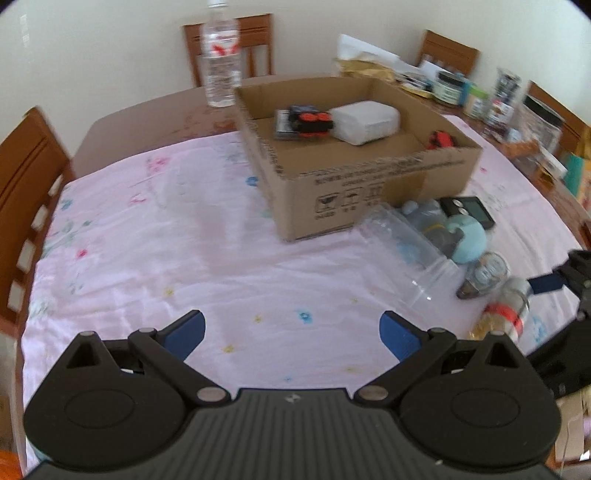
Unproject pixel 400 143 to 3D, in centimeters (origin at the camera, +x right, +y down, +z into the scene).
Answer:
(15.2, -14.8, 34.7)

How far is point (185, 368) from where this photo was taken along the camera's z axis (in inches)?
2.74

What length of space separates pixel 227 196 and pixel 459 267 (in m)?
0.259

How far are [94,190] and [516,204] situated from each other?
61.8cm

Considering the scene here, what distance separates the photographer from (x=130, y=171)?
0.332 meters

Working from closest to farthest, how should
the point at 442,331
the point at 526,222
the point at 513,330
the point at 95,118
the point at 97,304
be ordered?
the point at 442,331
the point at 513,330
the point at 97,304
the point at 526,222
the point at 95,118

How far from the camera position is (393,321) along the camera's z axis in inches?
4.70

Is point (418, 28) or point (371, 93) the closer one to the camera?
point (371, 93)

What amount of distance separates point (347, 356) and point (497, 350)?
132mm

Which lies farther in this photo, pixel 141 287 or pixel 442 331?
pixel 141 287

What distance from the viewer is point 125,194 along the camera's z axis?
303mm

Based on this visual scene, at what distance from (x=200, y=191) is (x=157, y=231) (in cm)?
7.1

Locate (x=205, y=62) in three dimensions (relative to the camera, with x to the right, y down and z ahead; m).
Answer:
(-0.159, -0.338, 0.399)

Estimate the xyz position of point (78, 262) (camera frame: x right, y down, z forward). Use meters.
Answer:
(-0.235, 0.016, 0.236)

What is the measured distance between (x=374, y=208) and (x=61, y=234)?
0.378 metres

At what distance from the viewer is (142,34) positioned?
0.764m

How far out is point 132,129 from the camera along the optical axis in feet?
1.406

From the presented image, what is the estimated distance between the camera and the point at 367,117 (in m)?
0.314

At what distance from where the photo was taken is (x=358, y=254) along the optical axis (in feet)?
0.825

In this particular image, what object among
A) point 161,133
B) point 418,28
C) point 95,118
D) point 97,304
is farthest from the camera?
point 418,28

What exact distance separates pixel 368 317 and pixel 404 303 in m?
0.036

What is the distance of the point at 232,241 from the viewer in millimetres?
256

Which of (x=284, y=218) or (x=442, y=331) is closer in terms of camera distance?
(x=442, y=331)
